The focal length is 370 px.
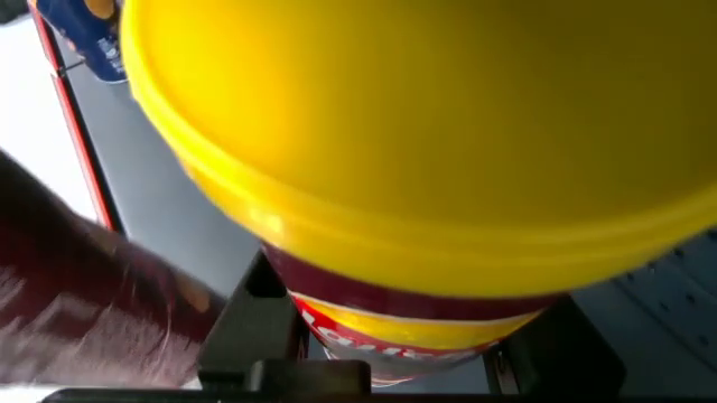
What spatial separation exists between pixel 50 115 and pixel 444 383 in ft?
1.570

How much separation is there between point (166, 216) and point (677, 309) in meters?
0.382

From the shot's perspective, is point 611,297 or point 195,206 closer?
point 611,297

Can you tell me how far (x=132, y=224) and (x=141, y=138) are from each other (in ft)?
0.335

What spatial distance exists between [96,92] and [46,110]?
0.058 metres

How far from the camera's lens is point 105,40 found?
379 mm

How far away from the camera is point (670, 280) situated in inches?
8.87

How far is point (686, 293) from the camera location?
221 millimetres

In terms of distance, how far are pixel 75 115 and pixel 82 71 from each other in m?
0.077

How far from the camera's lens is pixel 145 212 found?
0.333 meters

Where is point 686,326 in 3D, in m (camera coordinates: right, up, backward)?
(0.205, -0.079, -0.230)

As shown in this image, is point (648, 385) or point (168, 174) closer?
point (648, 385)

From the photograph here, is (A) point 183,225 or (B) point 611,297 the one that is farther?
(A) point 183,225

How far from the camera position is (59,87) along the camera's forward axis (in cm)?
43.3

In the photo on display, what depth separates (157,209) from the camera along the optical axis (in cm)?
33.4

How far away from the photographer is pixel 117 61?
39.7 centimetres

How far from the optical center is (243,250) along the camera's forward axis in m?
0.306

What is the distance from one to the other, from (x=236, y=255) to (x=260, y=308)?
23.2 cm

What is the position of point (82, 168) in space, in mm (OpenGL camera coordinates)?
(-266, 30, -367)

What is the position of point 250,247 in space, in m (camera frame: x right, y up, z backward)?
(-0.085, -0.040, -0.306)

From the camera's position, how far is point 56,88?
43.3 centimetres
